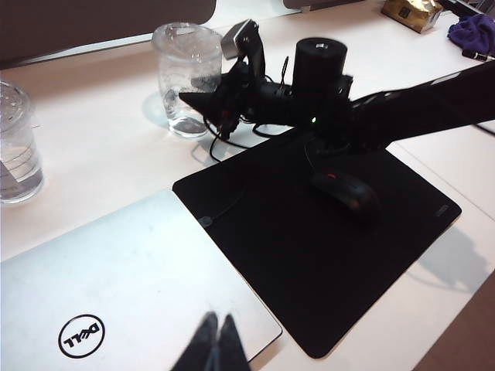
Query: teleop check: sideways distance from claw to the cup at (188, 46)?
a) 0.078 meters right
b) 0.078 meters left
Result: b)
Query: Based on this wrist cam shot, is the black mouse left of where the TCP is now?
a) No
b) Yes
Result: a)
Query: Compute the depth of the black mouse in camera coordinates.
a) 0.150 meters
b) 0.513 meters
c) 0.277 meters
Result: b)
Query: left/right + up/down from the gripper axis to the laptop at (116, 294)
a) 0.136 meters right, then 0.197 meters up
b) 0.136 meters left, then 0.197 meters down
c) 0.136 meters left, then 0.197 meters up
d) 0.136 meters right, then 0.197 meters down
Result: b)
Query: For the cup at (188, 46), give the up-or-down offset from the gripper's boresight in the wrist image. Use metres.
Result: 0.018 meters up
